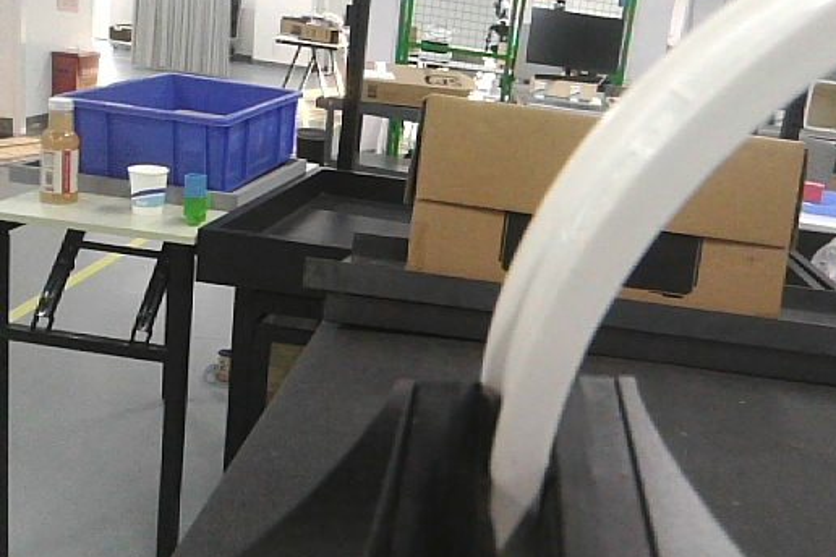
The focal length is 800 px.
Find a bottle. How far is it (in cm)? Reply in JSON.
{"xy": [59, 141], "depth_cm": 147.1}
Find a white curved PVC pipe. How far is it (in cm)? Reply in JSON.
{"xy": [794, 28], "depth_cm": 8.1}
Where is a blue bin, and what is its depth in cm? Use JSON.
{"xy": [229, 130], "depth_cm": 157.1}
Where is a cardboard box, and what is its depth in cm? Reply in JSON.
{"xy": [491, 157], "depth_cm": 100.2}
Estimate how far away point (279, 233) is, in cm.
161.4
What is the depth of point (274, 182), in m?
1.844
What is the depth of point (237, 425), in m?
1.591
